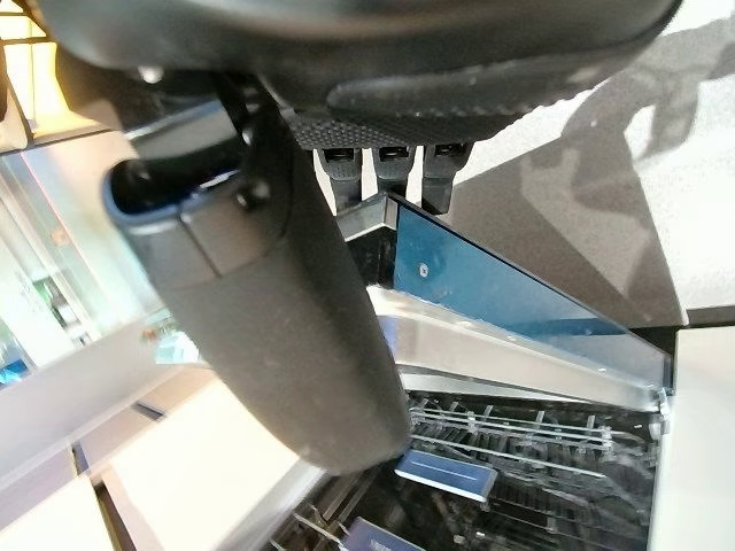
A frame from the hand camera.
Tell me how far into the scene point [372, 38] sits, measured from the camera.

4.2 centimeters or so.

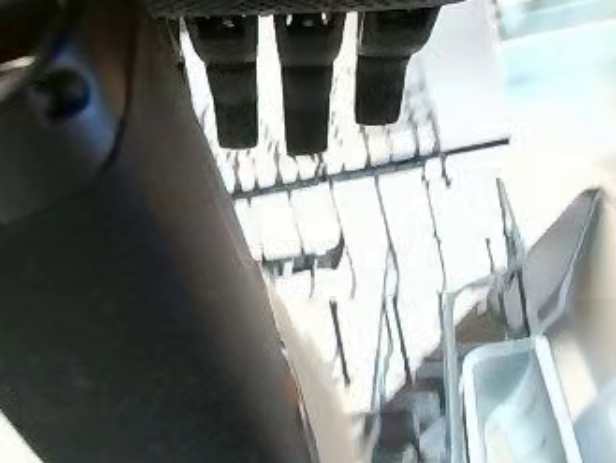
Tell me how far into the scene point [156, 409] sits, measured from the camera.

6.6 centimeters or so.

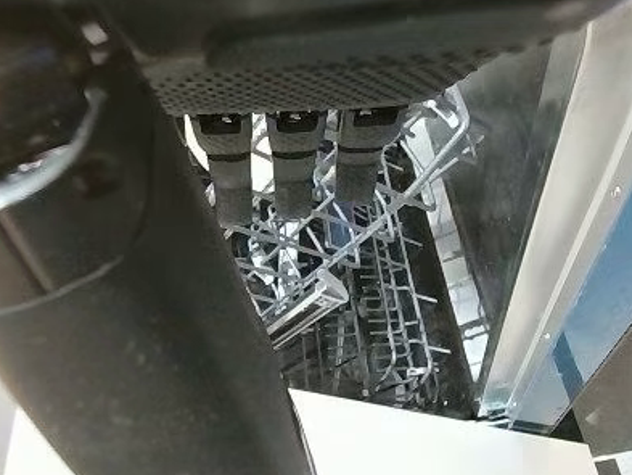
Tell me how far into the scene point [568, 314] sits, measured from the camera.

35.5 centimeters or so.

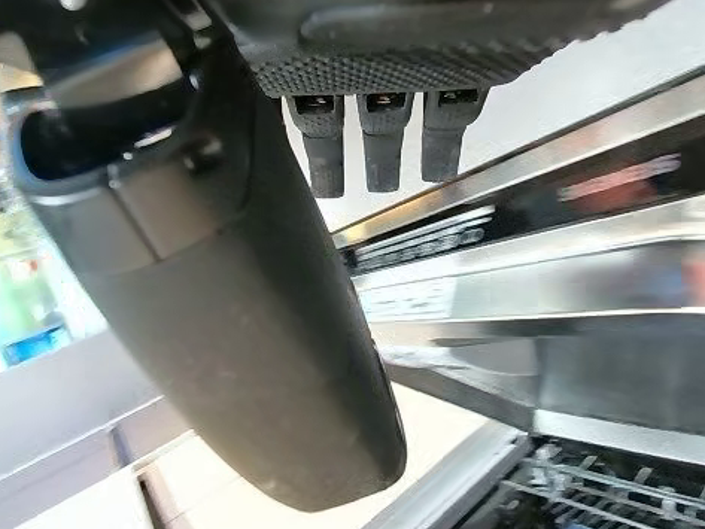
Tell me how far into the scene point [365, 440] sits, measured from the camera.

9.1 centimeters or so.

